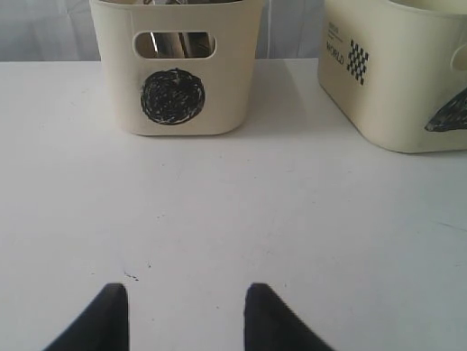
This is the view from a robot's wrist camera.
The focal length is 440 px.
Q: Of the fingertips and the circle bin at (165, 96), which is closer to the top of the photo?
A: The circle bin at (165, 96).
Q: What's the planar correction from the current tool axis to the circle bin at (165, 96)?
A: Left: 2cm, up: 1cm.
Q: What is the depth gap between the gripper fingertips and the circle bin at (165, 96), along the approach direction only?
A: Approx. 37cm.
